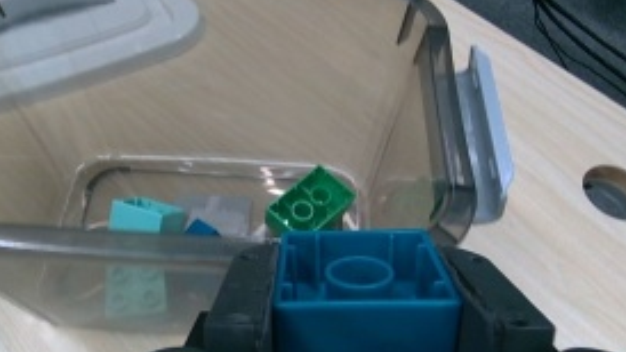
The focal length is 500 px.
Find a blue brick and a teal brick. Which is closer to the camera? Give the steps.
Blue brick: at (364, 344), depth ~ 8.7 cm
Teal brick: at (147, 216), depth ~ 28.4 cm
Comparison: 8.7 < 28.4
Answer: blue brick
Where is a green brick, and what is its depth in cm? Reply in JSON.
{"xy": [311, 202], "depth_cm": 31.0}
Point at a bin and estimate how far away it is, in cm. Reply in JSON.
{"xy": [3, 236], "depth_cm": 16.2}
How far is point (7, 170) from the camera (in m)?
0.276
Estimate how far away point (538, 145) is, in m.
0.378
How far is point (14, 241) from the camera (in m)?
0.161
